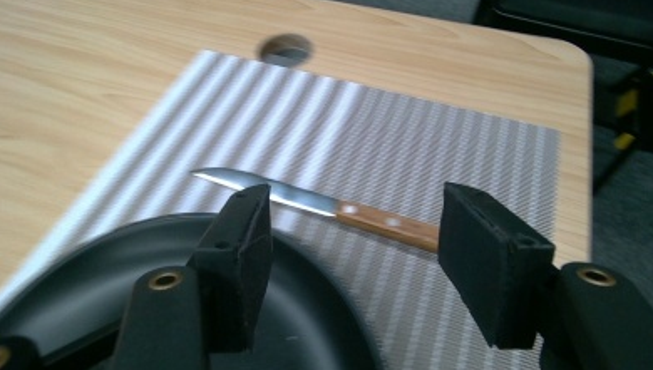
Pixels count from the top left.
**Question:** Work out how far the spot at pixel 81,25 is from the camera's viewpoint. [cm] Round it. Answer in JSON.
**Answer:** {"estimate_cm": 36}

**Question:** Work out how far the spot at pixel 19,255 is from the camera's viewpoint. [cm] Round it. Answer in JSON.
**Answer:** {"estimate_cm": 23}

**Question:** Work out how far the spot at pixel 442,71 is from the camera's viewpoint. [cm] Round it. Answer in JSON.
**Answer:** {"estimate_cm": 30}

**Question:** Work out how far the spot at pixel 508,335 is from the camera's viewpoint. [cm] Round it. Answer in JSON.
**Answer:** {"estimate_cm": 7}

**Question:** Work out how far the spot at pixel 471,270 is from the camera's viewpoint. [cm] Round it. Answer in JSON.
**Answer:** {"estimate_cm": 8}

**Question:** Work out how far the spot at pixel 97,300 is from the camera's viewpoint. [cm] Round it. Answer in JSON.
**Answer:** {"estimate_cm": 20}

